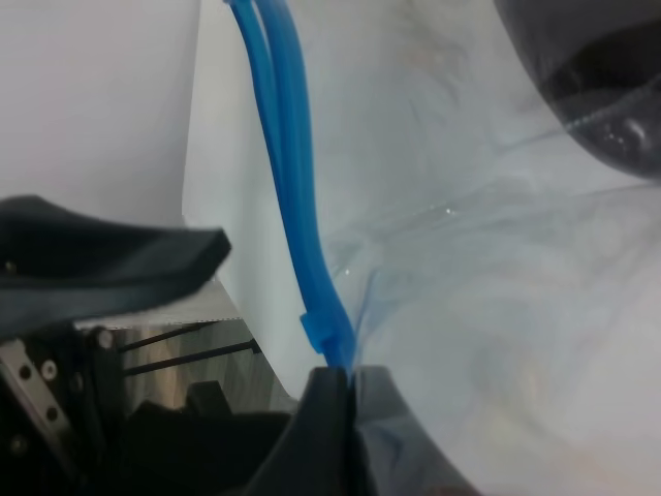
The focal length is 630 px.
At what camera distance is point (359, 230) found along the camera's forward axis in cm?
44.1

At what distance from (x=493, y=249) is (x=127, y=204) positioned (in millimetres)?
778

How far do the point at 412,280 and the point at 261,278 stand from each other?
0.237 m

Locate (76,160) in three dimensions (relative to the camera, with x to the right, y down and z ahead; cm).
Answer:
(-36.4, -12.5, 90.1)

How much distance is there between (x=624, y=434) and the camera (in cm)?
26.5

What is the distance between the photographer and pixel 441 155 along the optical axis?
360mm

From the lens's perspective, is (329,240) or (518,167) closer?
(518,167)

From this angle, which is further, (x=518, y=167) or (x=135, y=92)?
(x=135, y=92)

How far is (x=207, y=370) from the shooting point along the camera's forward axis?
10.051 ft

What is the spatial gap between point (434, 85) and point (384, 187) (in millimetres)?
76

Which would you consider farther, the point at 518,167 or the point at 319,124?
the point at 319,124

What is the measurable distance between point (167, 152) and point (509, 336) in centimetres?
71.9

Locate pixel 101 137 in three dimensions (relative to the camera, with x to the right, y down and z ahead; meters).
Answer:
(-0.322, -0.155, 0.884)

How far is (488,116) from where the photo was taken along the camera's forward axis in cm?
32.8

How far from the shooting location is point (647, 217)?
25.4 cm

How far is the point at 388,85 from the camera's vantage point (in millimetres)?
401

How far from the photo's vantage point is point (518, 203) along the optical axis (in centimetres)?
31.3
